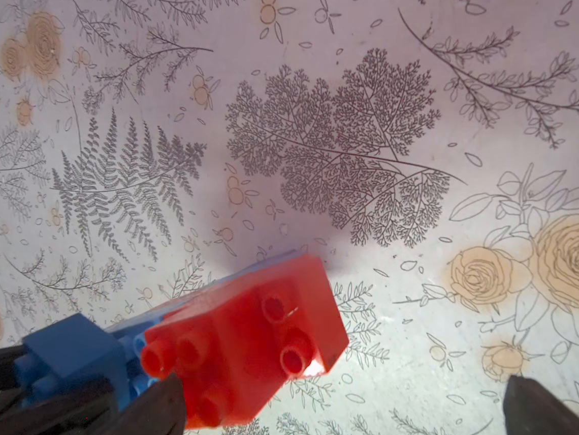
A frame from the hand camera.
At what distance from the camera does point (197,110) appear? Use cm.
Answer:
21.5 centimetres
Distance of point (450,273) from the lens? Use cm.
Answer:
15.3 centimetres
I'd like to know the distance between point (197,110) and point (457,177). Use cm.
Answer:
15.3 centimetres
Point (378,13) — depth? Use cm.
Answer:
15.2 centimetres
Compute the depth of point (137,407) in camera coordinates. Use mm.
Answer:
85 millimetres
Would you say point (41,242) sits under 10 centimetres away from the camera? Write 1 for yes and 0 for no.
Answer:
0
